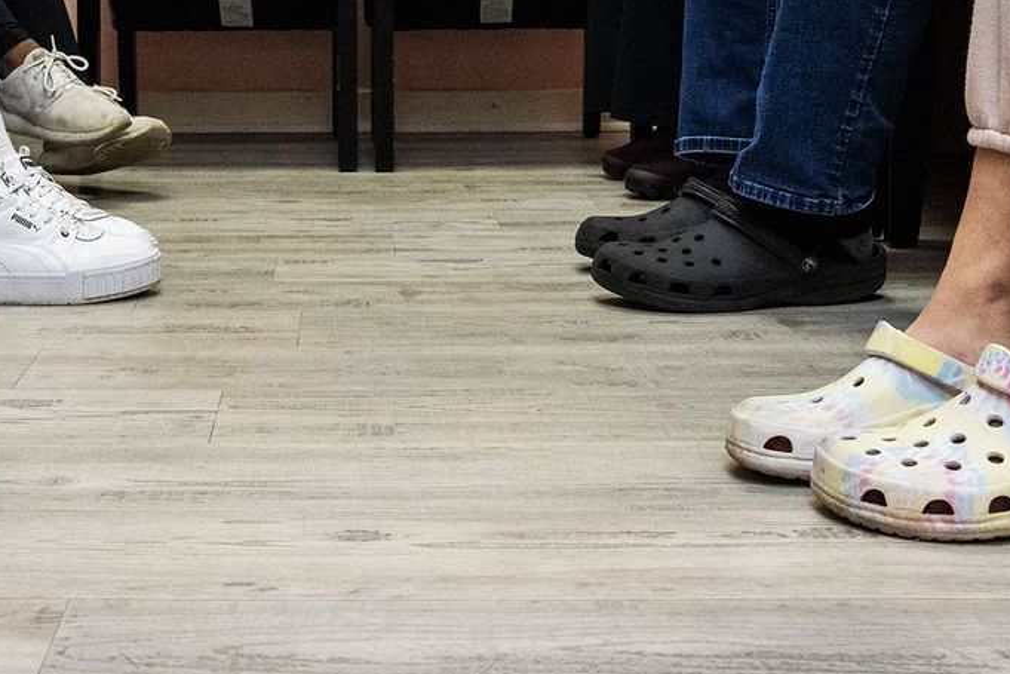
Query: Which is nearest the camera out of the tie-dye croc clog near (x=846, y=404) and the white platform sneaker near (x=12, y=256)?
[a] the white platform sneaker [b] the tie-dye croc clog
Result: b
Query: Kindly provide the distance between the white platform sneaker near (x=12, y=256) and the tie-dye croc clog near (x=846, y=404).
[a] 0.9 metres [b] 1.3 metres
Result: a
